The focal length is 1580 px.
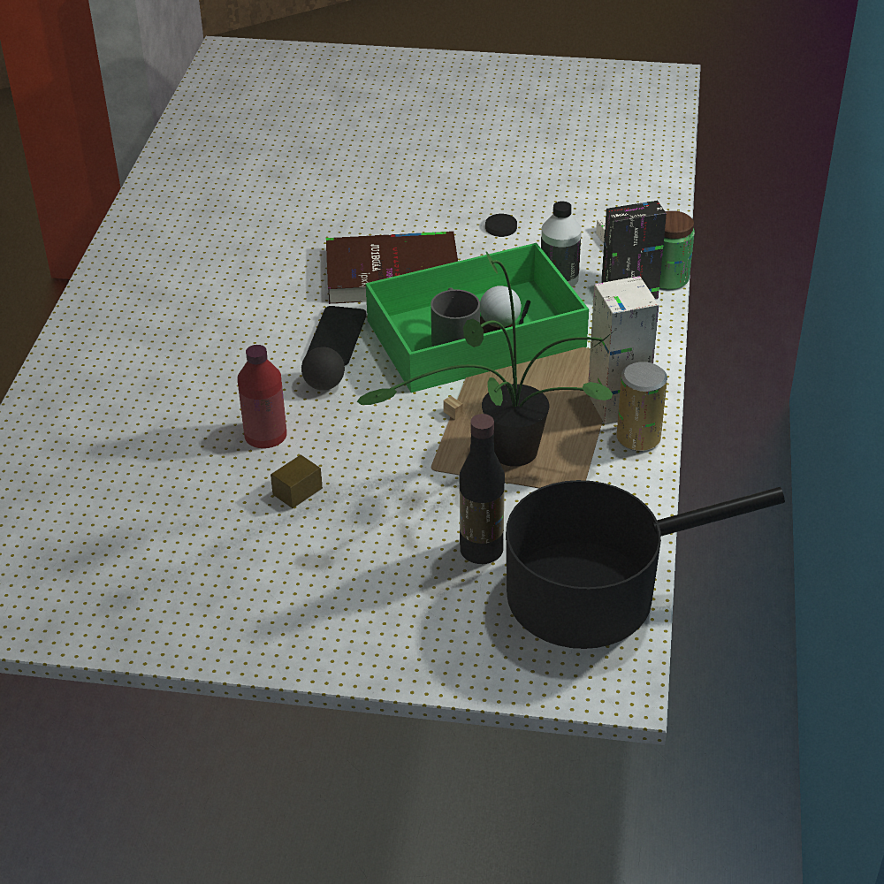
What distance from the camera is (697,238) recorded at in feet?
14.04

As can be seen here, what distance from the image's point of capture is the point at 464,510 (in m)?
2.10

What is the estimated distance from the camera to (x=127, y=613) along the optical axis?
6.874 ft

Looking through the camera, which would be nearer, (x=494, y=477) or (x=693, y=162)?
(x=494, y=477)

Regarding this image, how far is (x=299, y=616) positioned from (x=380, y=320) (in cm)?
59.6

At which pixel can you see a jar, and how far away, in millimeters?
(676,250), 2571 millimeters

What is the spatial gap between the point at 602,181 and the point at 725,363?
43.23 inches

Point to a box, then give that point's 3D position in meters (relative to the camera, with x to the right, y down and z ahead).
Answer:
(628, 338), at (0.269, -0.150, 2.272)

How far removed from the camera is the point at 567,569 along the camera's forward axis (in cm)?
214.0

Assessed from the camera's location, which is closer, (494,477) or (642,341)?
(494,477)

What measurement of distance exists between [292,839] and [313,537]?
34.56 inches

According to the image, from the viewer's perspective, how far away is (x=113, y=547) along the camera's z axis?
7.179 feet

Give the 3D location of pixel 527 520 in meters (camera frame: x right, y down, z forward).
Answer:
(0.114, 0.105, 2.113)

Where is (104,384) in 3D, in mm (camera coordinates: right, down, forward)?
(-526, -90, 2460)

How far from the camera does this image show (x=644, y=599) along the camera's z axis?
203.3 cm

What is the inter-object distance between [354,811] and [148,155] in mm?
1283

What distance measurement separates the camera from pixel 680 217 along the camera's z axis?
2580 mm

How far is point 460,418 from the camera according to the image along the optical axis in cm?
238.4

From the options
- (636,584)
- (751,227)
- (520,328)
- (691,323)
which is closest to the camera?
(636,584)
